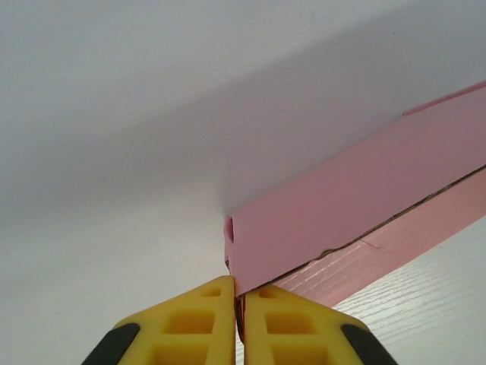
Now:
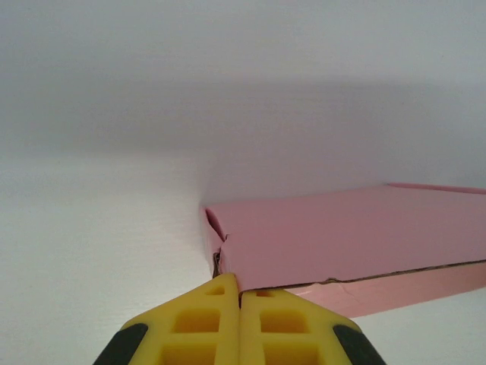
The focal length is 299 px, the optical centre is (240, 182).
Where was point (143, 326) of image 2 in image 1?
on the gripper
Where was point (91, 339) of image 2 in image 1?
hidden
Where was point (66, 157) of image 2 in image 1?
[94, 200]
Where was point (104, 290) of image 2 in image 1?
hidden
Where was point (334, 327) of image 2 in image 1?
on the gripper
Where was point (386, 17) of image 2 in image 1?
out of view
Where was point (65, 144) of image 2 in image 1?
[90, 189]
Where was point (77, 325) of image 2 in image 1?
hidden
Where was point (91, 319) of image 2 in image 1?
hidden
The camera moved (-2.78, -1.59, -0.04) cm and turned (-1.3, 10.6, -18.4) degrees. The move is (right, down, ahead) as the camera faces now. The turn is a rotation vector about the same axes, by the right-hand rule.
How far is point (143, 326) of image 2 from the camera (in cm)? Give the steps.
In image 1: it moves with the camera, so can't triangulate
Estimated depth: about 6.3 cm
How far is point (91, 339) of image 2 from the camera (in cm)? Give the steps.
In image 1: hidden, so can't triangulate
Estimated depth: about 19.9 cm
